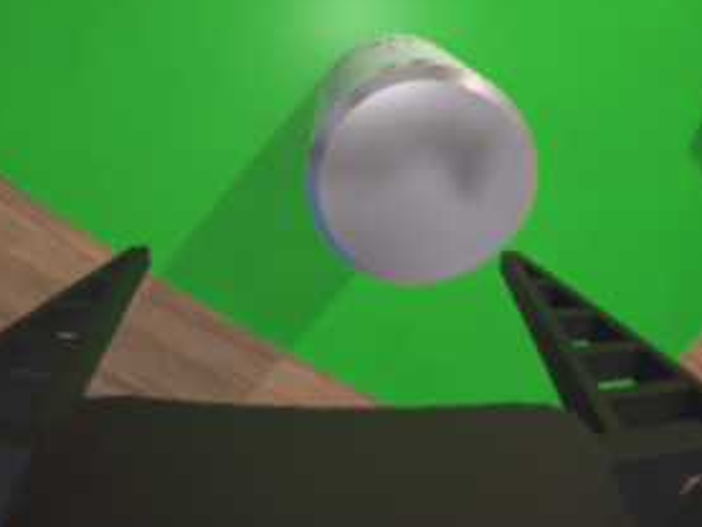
Tell me how far it is between the spot at [231, 72] and the can @ [416, 163].
Going straight from the spot at [231, 72] to the can @ [416, 163] covers 13.4 centimetres.
Determine whether the can @ [416, 163] is located at a distance greater than 37 centimetres from the camera. Return a boolean.
false
Please tell me the depth of the spot at [685, 97] as seen from the camera.
Along the camera's viewing axis, the spot at [685, 97] is 26.5 centimetres out.
I need to know: is the spot at [353, 16] over 10 centimetres from the camera? Return a boolean.
true
Taking depth into account, what's the distance between the spot at [188, 168] and the spot at [353, 16]?
distance from the spot at [188, 168] to the spot at [353, 16] is roughly 11.4 centimetres
What's the camera depth reading for the spot at [231, 72]?
Measured from the camera, the spot at [231, 72] is 25.8 centimetres away.
Estimate the distance between the camera and the spot at [188, 168].
The spot at [188, 168] sits 28.0 centimetres from the camera.
